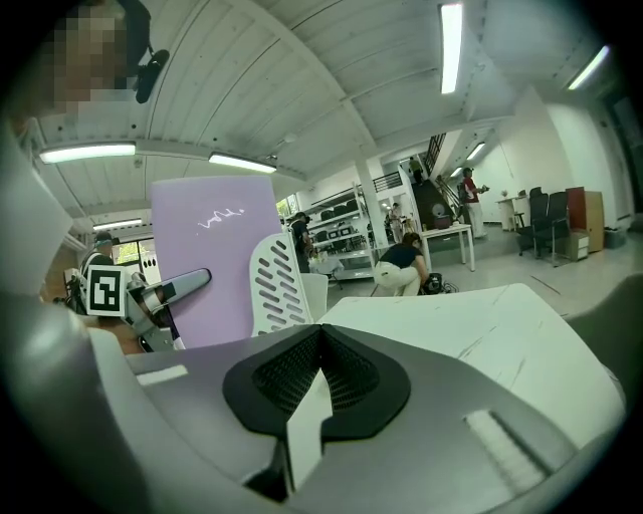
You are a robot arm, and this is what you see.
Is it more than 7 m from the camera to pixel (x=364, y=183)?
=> No.
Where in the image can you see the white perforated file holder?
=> (x=279, y=290)
